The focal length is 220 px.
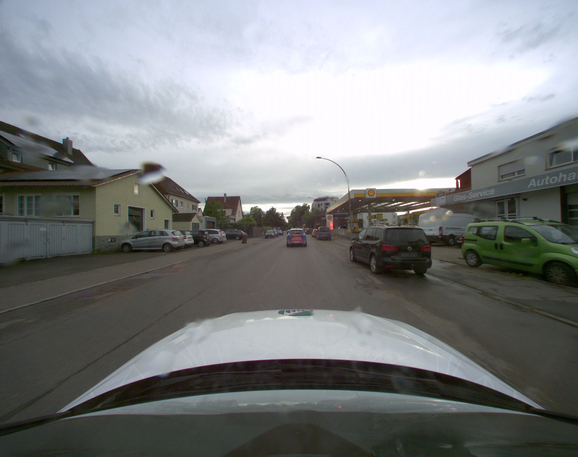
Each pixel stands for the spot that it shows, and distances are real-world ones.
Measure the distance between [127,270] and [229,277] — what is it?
5206 mm

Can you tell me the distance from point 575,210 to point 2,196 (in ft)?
125

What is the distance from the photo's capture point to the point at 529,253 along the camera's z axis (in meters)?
6.16

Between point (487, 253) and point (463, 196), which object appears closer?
point (487, 253)

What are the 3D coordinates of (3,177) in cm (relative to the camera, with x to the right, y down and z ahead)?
(-2210, -375, 1648)

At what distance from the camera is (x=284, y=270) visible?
7917 millimetres

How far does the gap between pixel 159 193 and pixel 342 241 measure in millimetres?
19228

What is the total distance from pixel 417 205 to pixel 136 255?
43.1 metres

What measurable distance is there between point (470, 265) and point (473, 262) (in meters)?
0.18

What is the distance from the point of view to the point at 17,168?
728 inches

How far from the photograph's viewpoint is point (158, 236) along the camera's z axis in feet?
49.5

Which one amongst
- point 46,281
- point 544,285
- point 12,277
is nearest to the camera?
point 544,285

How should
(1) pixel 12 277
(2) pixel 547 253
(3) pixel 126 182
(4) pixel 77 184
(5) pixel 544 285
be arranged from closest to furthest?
(5) pixel 544 285 → (2) pixel 547 253 → (1) pixel 12 277 → (4) pixel 77 184 → (3) pixel 126 182

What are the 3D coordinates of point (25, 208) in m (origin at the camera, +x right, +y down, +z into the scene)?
(-17.77, -1.22, 14.35)

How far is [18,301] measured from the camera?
5.23 m

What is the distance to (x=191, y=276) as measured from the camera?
7.69m

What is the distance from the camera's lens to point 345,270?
25.4 ft

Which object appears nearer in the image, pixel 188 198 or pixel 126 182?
pixel 126 182

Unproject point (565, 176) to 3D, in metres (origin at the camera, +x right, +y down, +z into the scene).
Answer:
(15.59, -2.89, 12.38)

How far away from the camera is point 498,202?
61.9ft

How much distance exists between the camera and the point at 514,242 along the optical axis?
6575 mm

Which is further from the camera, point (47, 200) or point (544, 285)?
point (47, 200)

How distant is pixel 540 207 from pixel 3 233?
30.3 m
